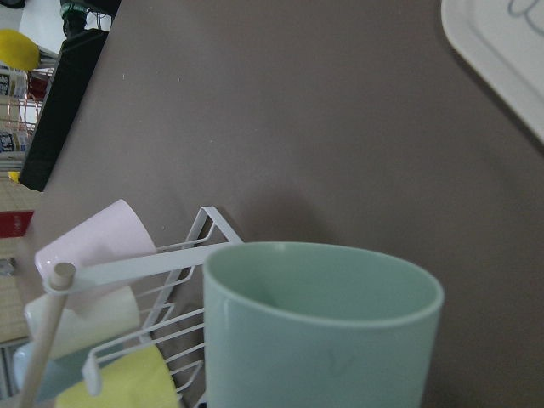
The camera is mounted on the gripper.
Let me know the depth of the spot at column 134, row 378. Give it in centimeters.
32.5 centimeters
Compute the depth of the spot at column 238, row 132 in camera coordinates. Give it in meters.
0.393 meters
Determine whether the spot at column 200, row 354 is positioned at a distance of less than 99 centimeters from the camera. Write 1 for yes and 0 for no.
1
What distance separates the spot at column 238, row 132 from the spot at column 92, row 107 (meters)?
0.348 meters
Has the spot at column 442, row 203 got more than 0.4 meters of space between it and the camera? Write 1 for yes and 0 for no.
0
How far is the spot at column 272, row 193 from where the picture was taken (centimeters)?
36.7 centimeters
